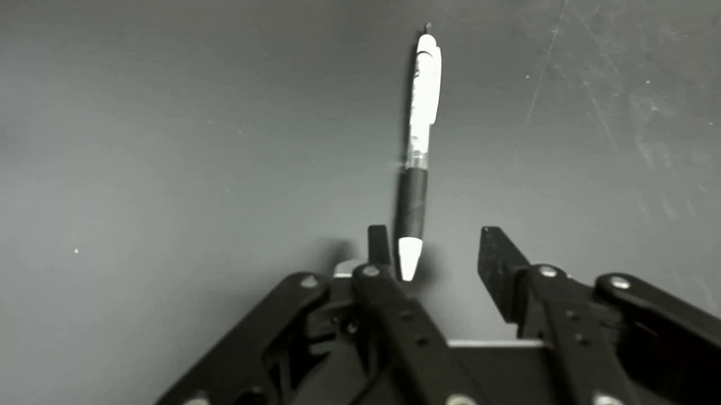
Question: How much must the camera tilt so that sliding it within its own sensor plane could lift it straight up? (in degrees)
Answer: 70 degrees

